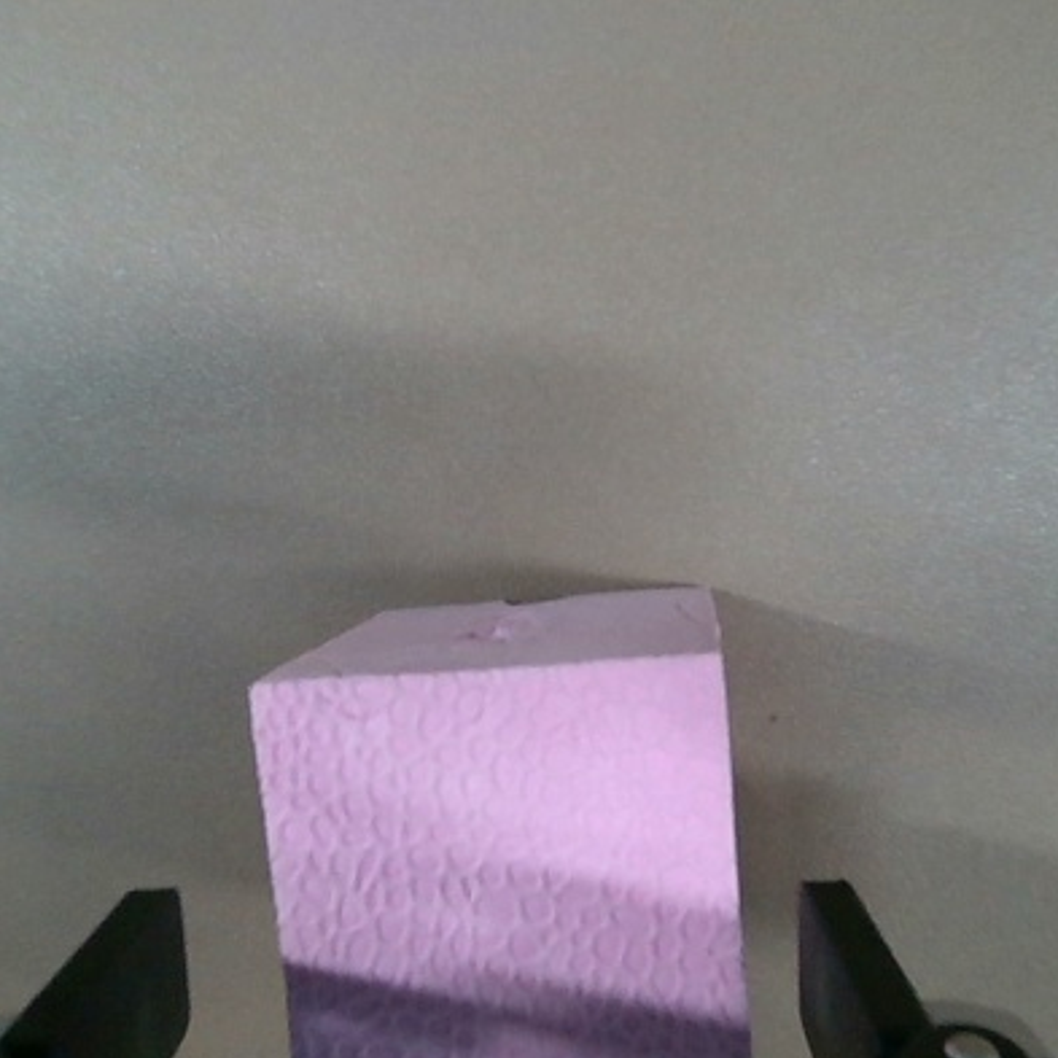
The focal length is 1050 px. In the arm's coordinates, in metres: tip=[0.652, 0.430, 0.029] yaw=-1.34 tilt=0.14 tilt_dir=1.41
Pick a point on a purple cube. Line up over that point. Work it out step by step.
Purple cube: at (494, 782)
Going straight down, the gripper lands at: (495, 897)
Offset right in the image ≈ 0.007 m
Offset up in the image ≈ 0.028 m
Image right, in the arm's axes = (cos(yaw), sin(yaw)) = (cos(-1.34), sin(-1.34)) = (0.229, -0.973)
Image up, in the arm's axes = (-sin(yaw), cos(yaw)) = (0.973, 0.229)
Move = offset right * image right + offset up * image up = 0.007 * (0.229, -0.973) + 0.028 * (0.973, 0.229) = (0.029, 0.000) m
Goal = tip + move = (0.652, 0.430) + (0.029, 0.000) = (0.681, 0.430) m
Distance to move = sqrt(0.029^2 + 0.000^2) = 0.029 m
Already lined up (within 0.02 m)? 0.029 >= 0.02, so no
